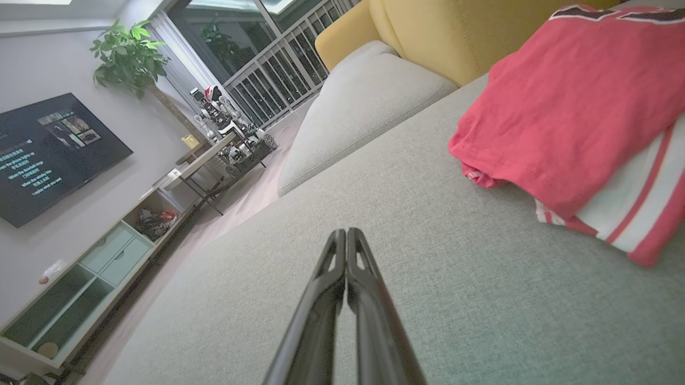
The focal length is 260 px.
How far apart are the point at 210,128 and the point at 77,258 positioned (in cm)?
178.2

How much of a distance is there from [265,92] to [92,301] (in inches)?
131.75

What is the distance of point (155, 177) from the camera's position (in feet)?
9.30

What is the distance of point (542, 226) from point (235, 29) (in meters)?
4.53

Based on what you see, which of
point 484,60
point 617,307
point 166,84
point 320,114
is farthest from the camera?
point 166,84

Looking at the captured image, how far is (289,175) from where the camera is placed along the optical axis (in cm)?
74.4

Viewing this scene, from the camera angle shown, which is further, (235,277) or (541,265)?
(235,277)

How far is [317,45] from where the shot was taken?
2.66 metres

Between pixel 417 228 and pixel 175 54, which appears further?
pixel 175 54

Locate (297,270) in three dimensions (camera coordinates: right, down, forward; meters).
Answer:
(-0.052, 0.064, 0.297)

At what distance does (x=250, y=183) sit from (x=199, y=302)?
2.31 meters

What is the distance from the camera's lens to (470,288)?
0.588 feet

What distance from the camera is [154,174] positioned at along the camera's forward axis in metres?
2.83

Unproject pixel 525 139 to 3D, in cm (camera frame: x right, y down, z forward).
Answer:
(13.4, -5.5, 19.2)

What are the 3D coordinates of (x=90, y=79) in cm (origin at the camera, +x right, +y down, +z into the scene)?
(-258.9, -138.2, 257.8)

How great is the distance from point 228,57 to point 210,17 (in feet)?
1.67

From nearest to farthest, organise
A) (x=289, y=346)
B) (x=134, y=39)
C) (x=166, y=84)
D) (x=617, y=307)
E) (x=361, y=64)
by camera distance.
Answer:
(x=289, y=346) → (x=617, y=307) → (x=361, y=64) → (x=134, y=39) → (x=166, y=84)

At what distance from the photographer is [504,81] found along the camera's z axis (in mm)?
222

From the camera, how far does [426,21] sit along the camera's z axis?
650 millimetres

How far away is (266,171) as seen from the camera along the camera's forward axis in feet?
8.33

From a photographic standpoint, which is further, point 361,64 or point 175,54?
point 175,54

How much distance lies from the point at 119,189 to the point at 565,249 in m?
3.23

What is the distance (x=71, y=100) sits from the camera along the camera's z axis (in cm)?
230.7
